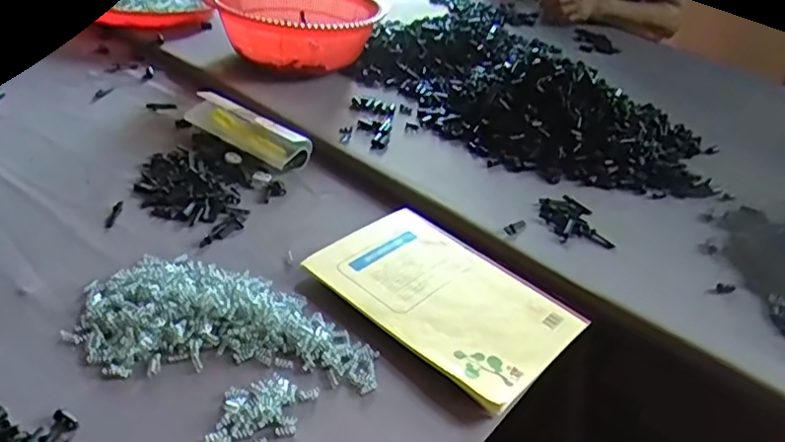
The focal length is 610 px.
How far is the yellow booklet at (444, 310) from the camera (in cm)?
51.0
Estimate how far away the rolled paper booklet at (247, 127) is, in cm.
68.1
